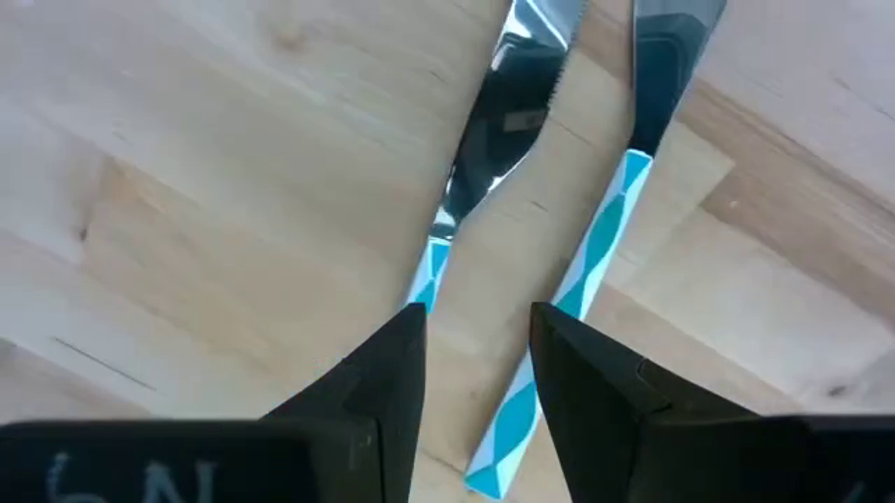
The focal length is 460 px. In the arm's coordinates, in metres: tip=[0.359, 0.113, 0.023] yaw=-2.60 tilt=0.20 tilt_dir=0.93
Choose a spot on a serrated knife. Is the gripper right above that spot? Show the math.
Serrated knife: pixel (508, 116)
Going straight down, the gripper lands at: (495, 276)
Gap right in the picture ≈ 0.000 m
Gap up in the picture ≈ 0.045 m
Picture right, in the arm's axes = (cos(yaw), sin(yaw)) = (cos(-2.60), sin(-2.60)) = (-0.857, -0.516)
Picture up, in the arm's axes = (-sin(yaw), cos(yaw)) = (0.516, -0.857)
Move = gap right × picture right + gap up × picture up = 0.000 × (-0.857, -0.516) + 0.045 × (0.516, -0.857) = (0.023, -0.039) m
New position = tip + move = (0.359, 0.113) + (0.023, -0.039) = (0.382, 0.074) m
Length of the move = √(0.023² + (-0.039)²) = 0.045 m
Lined up (within 0.02 m)? 0.045 ≥ 0.02, so no
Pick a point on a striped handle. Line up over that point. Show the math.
Striped handle: pixel (492, 470)
Going straight down, the gripper lands at: (495, 276)
Gap right in the picture ≈ 0.003 m
Gap up in the picture ≈ -0.076 m
Picture right, in the arm's axes = (cos(yaw), sin(yaw)) = (cos(-2.60), sin(-2.60)) = (-0.857, -0.516)
Picture up, in the arm's axes = (-sin(yaw), cos(yaw)) = (0.516, -0.857)
Move = gap right × picture right + gap up × picture up = 0.003 × (-0.857, -0.516) + (-0.076) × (0.516, -0.857) = (-0.042, 0.064) m
New position = tip + move = (0.359, 0.113) + (-0.042, 0.064) = (0.317, 0.177) m
Length of the move = √((-0.042)² + 0.064²) = 0.077 m
Lined up before the move (within 0.02 m)? 0.077 ≥ 0.02, so no
